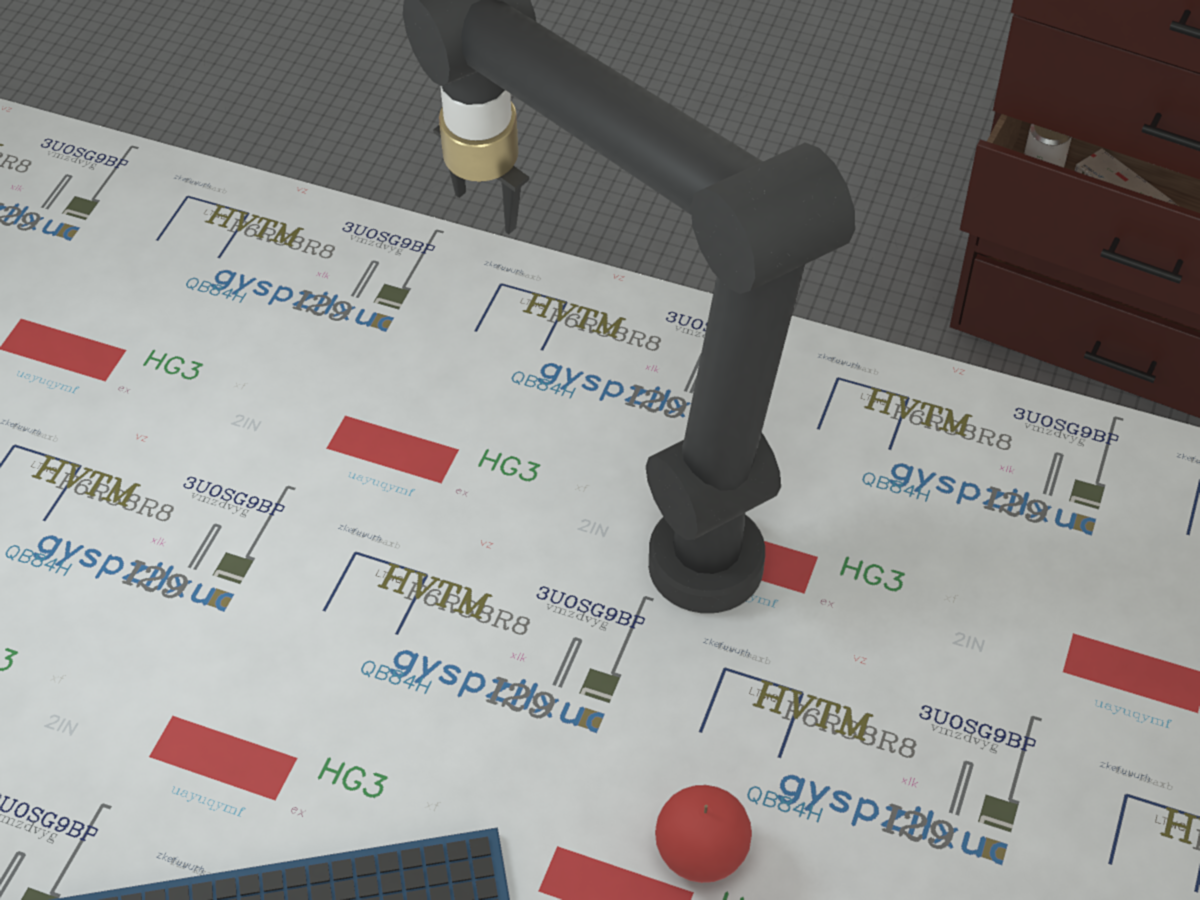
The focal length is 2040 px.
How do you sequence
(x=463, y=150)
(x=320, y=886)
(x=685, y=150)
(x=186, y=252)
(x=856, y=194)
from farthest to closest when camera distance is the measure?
(x=856, y=194) → (x=186, y=252) → (x=463, y=150) → (x=320, y=886) → (x=685, y=150)

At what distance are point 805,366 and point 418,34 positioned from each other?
532 mm

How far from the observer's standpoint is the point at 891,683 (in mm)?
1806

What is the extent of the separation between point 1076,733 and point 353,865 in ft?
2.072

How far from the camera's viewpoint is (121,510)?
191.8cm

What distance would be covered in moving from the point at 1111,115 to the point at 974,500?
2.533 feet

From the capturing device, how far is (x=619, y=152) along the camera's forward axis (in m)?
1.558

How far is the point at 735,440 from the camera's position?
1.665 meters

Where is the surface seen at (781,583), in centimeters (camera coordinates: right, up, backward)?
(16.6, -12.2, -187.1)

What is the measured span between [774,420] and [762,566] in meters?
0.197

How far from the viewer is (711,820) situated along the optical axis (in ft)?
5.386

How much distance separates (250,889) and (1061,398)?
0.912 m

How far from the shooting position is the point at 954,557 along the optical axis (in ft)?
6.201

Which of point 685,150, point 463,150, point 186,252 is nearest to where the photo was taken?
point 685,150

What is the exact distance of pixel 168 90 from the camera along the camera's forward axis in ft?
11.014

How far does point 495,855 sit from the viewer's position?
168.6cm

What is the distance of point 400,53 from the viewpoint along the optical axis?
3416 mm

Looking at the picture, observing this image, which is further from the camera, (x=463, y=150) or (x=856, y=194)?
(x=856, y=194)

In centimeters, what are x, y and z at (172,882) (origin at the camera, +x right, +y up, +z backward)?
(-34.9, -35.3, -166.9)

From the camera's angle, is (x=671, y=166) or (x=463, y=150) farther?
(x=463, y=150)

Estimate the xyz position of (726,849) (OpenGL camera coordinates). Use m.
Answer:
(0.102, -0.321, -1.639)

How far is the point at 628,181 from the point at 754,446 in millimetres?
1598

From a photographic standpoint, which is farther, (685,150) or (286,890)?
(286,890)
